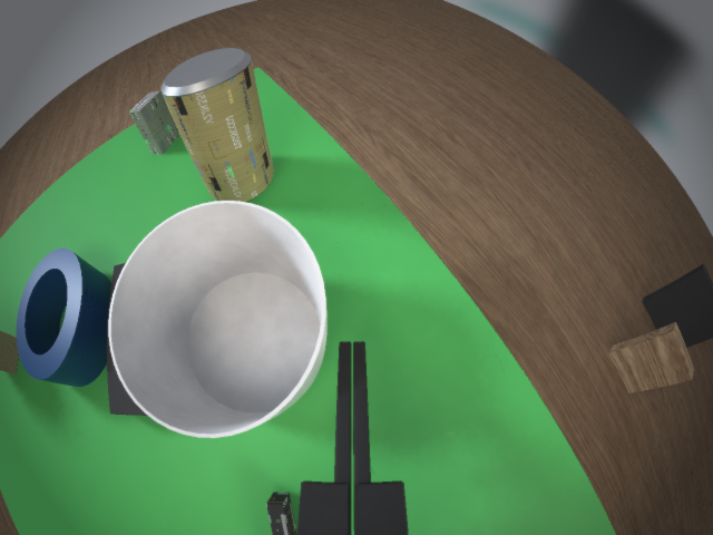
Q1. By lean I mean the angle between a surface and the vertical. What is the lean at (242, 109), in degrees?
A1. 0

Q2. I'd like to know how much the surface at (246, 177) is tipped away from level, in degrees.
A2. 90

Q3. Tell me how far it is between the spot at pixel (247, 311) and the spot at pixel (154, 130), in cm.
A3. 23.7

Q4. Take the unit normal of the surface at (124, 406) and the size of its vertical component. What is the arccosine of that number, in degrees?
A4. 0

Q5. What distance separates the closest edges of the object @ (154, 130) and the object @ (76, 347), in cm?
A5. 15.2

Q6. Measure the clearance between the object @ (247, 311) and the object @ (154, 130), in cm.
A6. 19.4

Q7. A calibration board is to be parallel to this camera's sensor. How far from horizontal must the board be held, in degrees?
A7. 25

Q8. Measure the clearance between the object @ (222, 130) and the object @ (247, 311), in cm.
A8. 6.3

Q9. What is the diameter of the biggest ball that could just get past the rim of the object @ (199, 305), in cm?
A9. 10.9

